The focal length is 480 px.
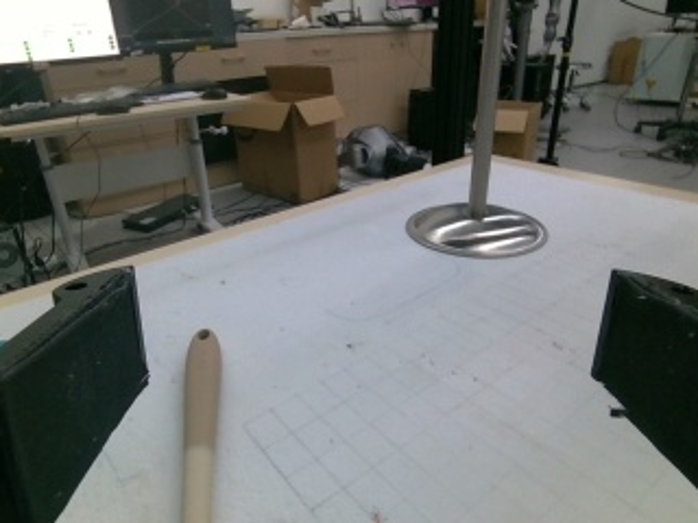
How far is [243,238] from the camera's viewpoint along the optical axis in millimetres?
528

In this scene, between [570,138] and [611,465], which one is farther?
[570,138]

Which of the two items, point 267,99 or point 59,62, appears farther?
point 267,99

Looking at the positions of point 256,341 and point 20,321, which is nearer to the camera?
point 256,341

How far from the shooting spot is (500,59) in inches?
17.83

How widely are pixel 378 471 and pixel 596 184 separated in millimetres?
571

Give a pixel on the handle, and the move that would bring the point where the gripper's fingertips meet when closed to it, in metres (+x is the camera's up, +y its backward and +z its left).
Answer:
(199, 434), offset (-0.090, -0.146, 0.087)

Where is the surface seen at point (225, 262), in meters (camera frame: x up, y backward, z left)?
(-0.001, -0.477, 0.126)

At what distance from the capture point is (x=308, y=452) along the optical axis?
0.852 ft

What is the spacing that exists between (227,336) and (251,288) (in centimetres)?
7.4

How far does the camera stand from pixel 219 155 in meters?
2.690

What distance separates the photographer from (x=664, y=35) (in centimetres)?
396.7

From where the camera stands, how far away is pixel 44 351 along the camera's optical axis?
0.200 feet

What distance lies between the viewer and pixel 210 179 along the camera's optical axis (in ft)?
8.894

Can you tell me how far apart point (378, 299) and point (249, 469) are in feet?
0.625

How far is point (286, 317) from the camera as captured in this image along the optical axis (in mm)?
383

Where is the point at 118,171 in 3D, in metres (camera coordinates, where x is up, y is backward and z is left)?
(0.375, -1.900, 0.954)

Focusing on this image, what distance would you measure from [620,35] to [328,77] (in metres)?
3.538
